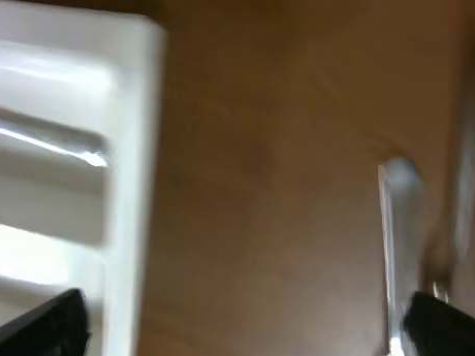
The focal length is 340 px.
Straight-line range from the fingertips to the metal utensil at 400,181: 134 millimetres.
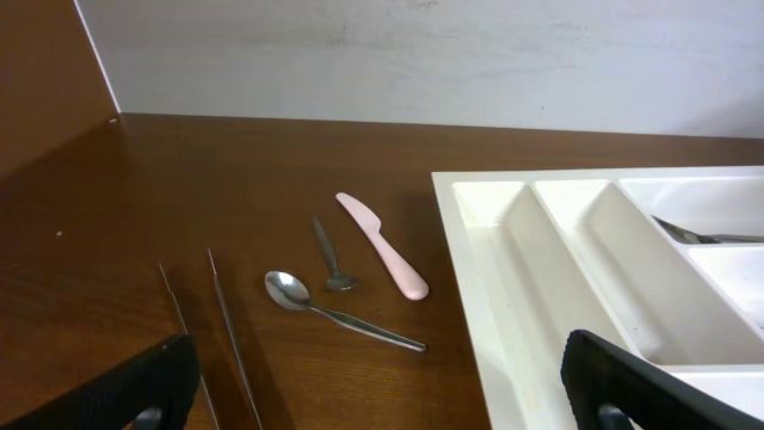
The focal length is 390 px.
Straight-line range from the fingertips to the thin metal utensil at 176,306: 283 millimetres.
